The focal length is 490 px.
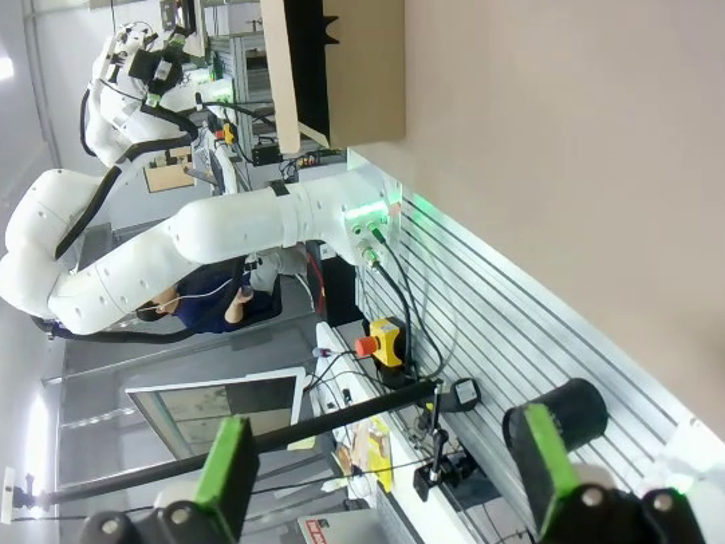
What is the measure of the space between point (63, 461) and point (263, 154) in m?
2.863

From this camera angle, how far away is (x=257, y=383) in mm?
957

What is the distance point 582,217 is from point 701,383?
13.5 cm

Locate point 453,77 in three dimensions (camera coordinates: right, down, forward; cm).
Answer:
(8.0, -17.1, 39.4)

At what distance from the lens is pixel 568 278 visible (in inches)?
12.87

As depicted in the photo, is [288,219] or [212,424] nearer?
[288,219]

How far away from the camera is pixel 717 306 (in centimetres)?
21.4

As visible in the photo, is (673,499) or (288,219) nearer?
(673,499)

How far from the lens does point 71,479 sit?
2.966 metres

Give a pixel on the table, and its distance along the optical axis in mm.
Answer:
[599,141], 271 mm

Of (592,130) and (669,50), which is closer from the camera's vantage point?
(669,50)

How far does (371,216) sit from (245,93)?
5.460ft

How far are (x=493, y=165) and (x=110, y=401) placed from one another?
4.186 m

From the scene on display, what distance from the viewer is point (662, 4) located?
0.196 m

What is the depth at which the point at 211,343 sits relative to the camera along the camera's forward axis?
14.384ft

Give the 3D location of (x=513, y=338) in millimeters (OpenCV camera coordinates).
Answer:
(208, 90, 635)

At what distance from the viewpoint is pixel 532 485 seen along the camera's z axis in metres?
0.106

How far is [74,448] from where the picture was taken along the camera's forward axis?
320.6cm
